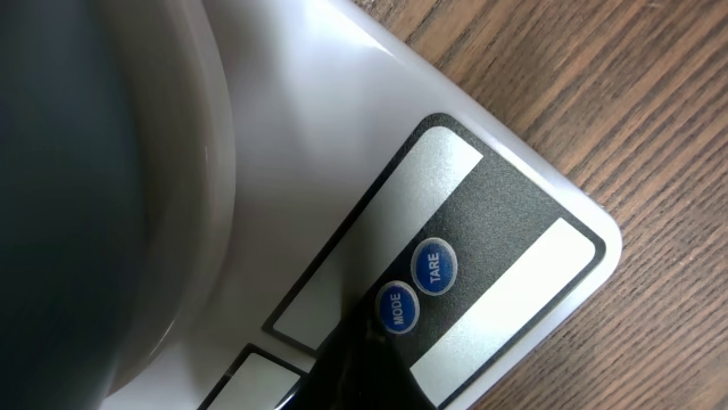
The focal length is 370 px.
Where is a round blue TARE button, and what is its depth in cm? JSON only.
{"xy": [433, 257], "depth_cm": 8.8}
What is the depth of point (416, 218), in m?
0.084
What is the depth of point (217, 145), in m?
0.073
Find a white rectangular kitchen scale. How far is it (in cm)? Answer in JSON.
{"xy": [385, 171], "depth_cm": 8.1}
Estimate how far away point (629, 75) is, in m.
0.090
